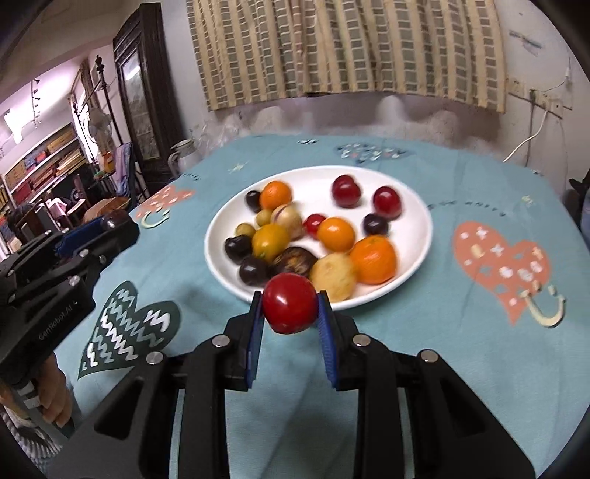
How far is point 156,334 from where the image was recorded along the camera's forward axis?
19.2cm

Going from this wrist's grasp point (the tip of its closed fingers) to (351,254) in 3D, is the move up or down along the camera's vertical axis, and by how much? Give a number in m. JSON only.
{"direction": "up", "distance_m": 0.025}

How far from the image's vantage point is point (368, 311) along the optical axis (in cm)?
18.1

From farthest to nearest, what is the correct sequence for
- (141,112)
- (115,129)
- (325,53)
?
(115,129) > (141,112) > (325,53)

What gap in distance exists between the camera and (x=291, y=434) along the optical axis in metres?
0.114

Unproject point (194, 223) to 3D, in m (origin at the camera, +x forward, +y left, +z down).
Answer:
(0.335, 0.154, -0.027)

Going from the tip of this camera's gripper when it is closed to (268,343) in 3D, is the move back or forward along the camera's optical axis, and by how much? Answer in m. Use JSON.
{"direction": "forward", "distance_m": 0.046}

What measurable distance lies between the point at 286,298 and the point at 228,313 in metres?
0.122

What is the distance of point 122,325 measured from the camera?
0.201 metres

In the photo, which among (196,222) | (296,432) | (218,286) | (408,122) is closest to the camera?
(296,432)

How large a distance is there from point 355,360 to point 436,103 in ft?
3.337

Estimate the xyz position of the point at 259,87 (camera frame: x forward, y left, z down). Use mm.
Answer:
(946, 163, -774)

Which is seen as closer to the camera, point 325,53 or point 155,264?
point 155,264

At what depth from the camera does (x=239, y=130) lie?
47.59 inches

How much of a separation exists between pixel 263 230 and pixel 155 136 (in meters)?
1.513

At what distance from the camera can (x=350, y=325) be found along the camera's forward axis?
0.087 meters

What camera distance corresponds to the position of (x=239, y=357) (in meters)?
0.070

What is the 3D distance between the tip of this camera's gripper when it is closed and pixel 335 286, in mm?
48

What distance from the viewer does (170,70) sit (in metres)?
1.075

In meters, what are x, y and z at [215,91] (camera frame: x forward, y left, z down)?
(1.027, 0.433, -0.843)

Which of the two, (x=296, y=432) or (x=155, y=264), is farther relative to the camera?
(x=155, y=264)

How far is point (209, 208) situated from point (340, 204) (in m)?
0.217

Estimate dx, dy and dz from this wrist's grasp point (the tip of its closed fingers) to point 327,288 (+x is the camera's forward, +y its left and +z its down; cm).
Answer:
(3.8, -2.6, 0.0)

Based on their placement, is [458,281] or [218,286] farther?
[218,286]

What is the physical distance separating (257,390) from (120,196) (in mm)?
2033

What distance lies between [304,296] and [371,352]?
0.156 ft

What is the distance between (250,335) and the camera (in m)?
0.081
